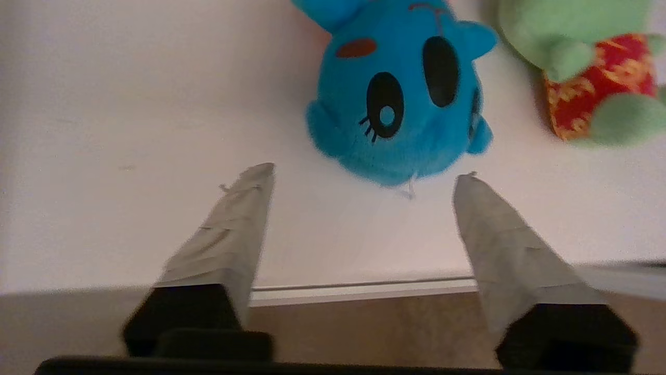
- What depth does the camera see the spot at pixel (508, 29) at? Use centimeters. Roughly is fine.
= 26
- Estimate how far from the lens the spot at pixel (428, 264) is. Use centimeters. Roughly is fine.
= 25
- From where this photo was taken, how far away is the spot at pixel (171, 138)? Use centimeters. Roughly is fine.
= 21
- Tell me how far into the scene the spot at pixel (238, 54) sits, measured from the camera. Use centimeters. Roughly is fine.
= 23
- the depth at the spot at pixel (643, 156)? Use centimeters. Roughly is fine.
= 32
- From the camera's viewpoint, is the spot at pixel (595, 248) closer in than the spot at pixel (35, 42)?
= no
